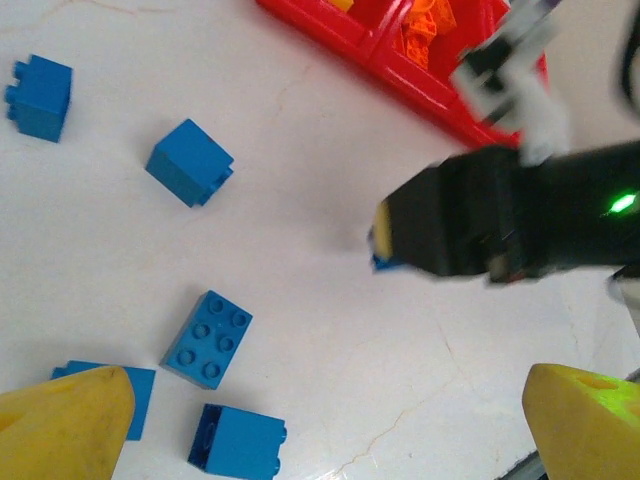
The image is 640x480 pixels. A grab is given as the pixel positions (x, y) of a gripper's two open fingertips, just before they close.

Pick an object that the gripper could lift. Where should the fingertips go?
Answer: [[164, 317], [242, 361]]

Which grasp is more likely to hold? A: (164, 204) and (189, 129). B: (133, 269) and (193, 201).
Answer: A

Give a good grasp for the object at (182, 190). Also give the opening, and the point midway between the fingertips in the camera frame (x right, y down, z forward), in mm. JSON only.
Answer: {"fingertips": [[116, 155], [246, 179]], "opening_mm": 84, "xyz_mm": [-88, -47, 258]}

